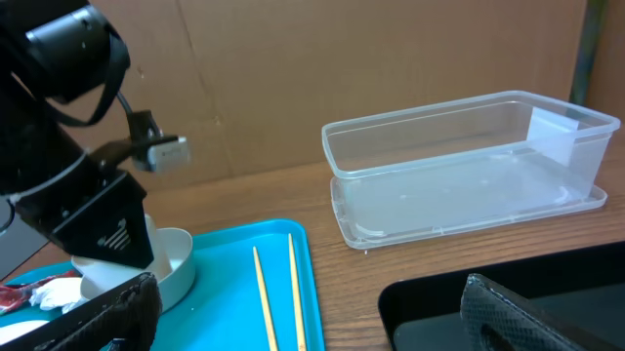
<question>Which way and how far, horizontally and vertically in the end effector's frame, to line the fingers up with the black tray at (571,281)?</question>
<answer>right: 22.9 centimeters; down: 12.9 centimeters</answer>
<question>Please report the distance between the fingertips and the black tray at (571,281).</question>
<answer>29.8 centimeters</answer>
